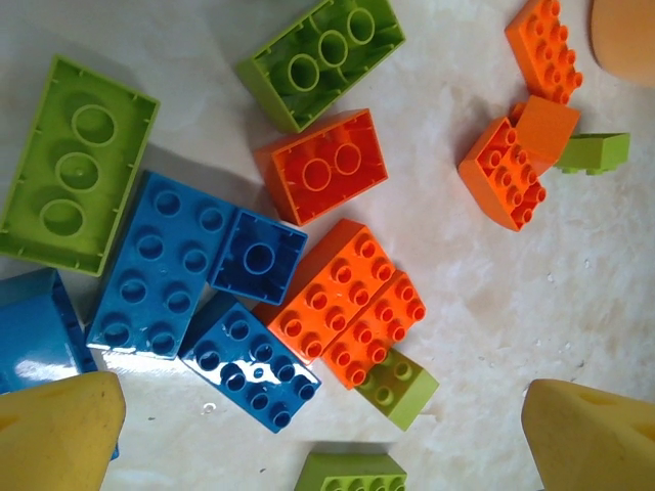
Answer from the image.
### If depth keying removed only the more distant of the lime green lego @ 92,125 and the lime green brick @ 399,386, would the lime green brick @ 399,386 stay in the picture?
No.

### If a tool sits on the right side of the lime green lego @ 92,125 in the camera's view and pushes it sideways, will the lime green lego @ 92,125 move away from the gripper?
Yes.

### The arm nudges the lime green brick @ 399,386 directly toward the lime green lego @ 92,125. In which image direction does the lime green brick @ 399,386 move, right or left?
Left.

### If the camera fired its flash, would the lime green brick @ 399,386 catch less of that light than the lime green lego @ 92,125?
Yes.

